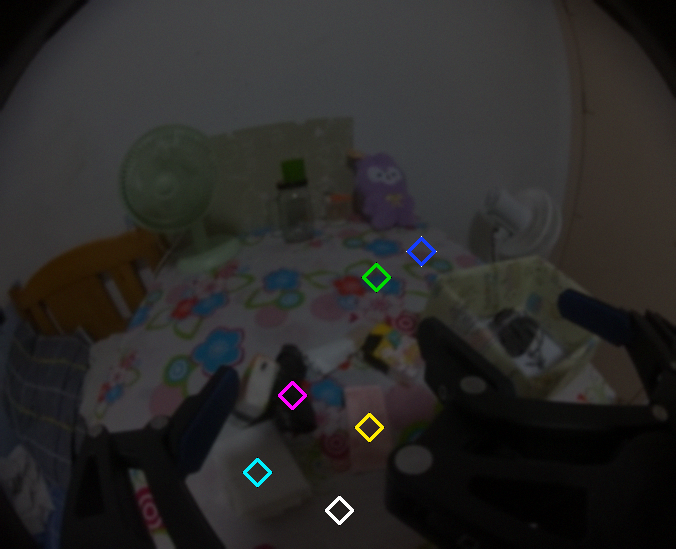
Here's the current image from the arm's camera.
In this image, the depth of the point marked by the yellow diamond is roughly 22 cm.
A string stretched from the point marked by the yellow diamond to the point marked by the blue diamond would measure 38 cm.
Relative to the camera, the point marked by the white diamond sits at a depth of 16 cm.
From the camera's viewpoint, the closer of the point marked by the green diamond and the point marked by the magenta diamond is the point marked by the magenta diamond.
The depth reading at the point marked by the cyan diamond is 17 cm.
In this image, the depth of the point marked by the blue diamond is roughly 51 cm.
